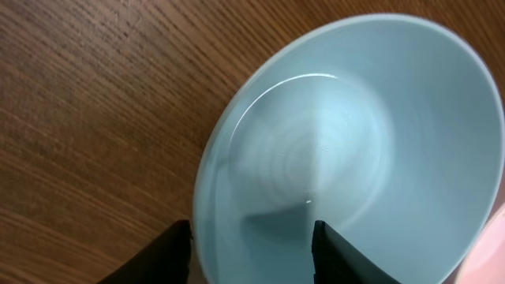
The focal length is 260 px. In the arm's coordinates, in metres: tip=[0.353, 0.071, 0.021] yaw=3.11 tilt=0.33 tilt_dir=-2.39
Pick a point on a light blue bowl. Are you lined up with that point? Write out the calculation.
Light blue bowl: at (355, 144)
Going straight down, the gripper lands at: (236, 197)
Error right in the picture ≈ 0.064 m
Error up in the picture ≈ 0.023 m
Picture right, in the arm's axes = (cos(yaw), sin(yaw)) = (cos(3.11), sin(3.11)) = (-1.000, 0.032)
Picture up, in the arm's axes = (-sin(yaw), cos(yaw)) = (-0.032, -1.000)
Move = error right * picture right + error up * picture up = 0.064 * (-1.000, 0.032) + 0.023 * (-0.032, -1.000) = (-0.065, -0.021) m
Goal = tip + move = (0.353, 0.071) + (-0.065, -0.021) = (0.288, 0.050) m
Length of the move = sqrt((-0.065)^2 + (-0.021)^2) = 0.068 m
Lined up (within 0.02 m)? 0.068 >= 0.02, so no
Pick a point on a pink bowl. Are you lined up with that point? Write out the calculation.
Pink bowl: at (483, 268)
Going straight down, the gripper lands at: (236, 197)
Error right in the picture ≈ 0.179 m
Error up in the picture ≈ -0.073 m
Picture right, in the arm's axes = (cos(yaw), sin(yaw)) = (cos(3.11), sin(3.11)) = (-1.000, 0.032)
Picture up, in the arm's axes = (-sin(yaw), cos(yaw)) = (-0.032, -1.000)
Move = error right * picture right + error up * picture up = 0.179 * (-1.000, 0.032) + (-0.073) * (-0.032, -1.000) = (-0.177, 0.079) m
Goal = tip + move = (0.353, 0.071) + (-0.177, 0.079) = (0.176, 0.150) m
Length of the move = sqrt((-0.177)^2 + 0.079^2) = 0.194 m
Lined up (within 0.02 m)? 0.194 >= 0.02, so no
